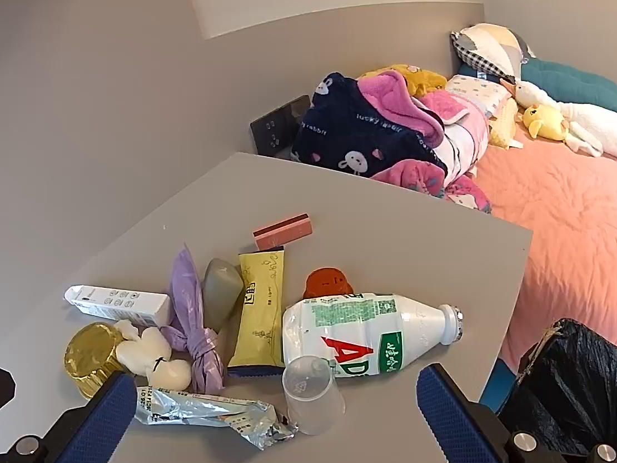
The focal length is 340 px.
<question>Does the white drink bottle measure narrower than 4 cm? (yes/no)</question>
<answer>no</answer>
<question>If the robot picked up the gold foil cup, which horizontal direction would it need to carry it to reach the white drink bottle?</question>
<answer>right</answer>
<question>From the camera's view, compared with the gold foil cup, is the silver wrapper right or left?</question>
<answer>right</answer>
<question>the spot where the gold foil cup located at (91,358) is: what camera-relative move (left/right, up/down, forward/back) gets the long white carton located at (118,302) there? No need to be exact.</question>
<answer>1 cm left, 5 cm down, 5 cm back</answer>
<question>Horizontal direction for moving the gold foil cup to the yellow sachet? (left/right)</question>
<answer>right</answer>
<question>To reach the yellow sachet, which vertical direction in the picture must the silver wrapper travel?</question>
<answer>up</answer>
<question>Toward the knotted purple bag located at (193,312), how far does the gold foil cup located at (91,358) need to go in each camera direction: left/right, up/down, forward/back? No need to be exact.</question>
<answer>10 cm right, 4 cm up, 2 cm forward</answer>
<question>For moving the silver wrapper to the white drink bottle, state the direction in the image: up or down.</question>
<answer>up</answer>
